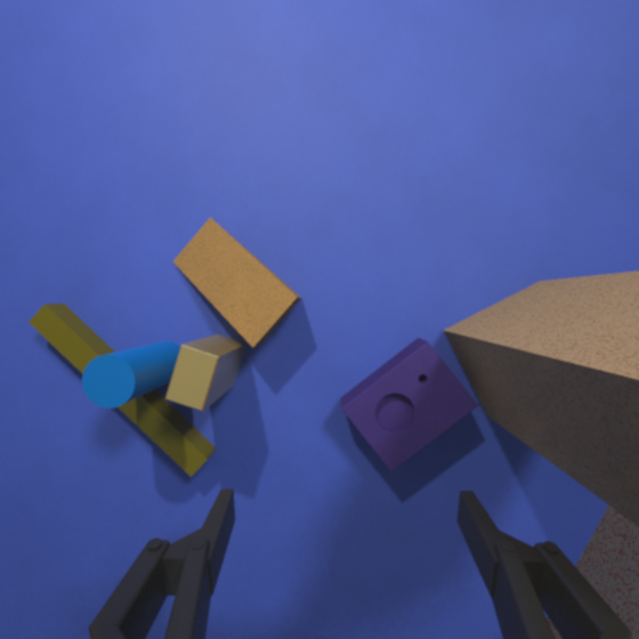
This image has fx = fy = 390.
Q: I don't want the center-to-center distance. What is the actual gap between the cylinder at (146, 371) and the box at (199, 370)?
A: Roughly 1.6 centimeters.
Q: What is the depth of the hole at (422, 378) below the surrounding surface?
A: Roughly 0.6 centimeters.
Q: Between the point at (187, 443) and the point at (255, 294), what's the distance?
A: Roughly 11.3 centimeters.
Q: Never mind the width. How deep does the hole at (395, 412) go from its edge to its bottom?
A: Roughly 0.6 centimeters.
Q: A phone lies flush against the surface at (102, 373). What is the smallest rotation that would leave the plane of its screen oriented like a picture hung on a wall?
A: Roughly 90°.
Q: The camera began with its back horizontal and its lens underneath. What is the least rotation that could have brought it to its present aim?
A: Roughly 3°.
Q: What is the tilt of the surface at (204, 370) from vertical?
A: Roughly 90°.
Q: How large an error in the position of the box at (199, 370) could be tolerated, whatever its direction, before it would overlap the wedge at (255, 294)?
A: Roughly 0.9 centimeters.
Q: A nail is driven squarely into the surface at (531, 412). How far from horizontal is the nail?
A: Roughly 0°.
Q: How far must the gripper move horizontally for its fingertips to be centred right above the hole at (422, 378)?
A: Roughly 6.5 centimeters.
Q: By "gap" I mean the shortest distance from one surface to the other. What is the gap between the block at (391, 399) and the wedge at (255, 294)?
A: Roughly 6.9 centimeters.
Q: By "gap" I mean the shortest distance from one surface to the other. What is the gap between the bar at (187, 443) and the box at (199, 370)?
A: Roughly 3.4 centimeters.
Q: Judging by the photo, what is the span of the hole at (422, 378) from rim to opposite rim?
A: Roughly 0.6 centimeters.
